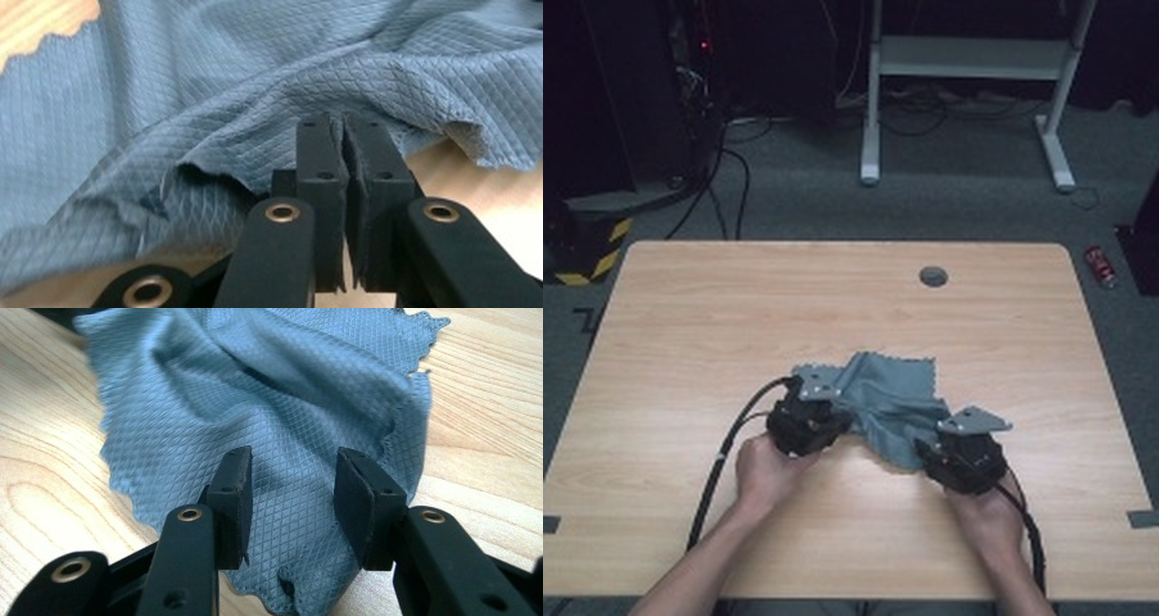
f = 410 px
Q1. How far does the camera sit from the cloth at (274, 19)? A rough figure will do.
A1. 14 centimeters

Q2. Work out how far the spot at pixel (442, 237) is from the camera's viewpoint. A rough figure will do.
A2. 6 centimeters

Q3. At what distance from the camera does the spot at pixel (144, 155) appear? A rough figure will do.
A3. 10 centimeters

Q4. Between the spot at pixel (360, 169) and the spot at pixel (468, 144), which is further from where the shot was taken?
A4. the spot at pixel (468, 144)

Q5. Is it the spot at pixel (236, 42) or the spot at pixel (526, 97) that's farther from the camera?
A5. the spot at pixel (236, 42)

